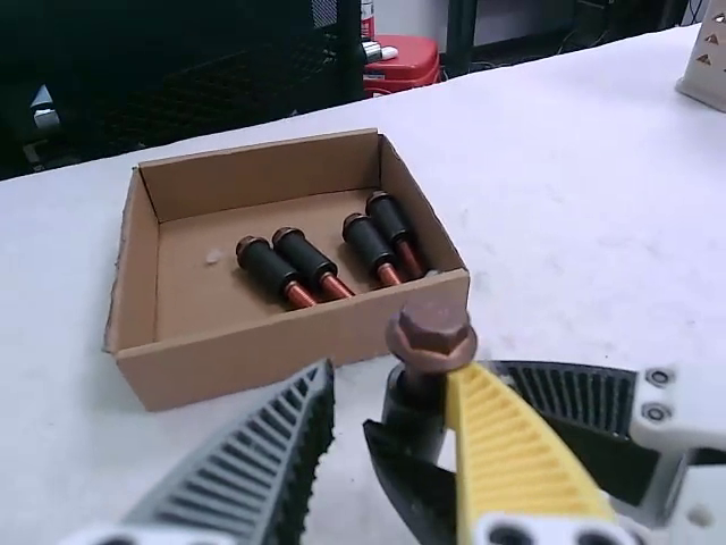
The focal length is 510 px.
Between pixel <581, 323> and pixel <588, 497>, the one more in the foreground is pixel <588, 497>.
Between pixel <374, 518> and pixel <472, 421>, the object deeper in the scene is pixel <374, 518>.
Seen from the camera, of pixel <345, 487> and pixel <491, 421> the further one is pixel <345, 487>.
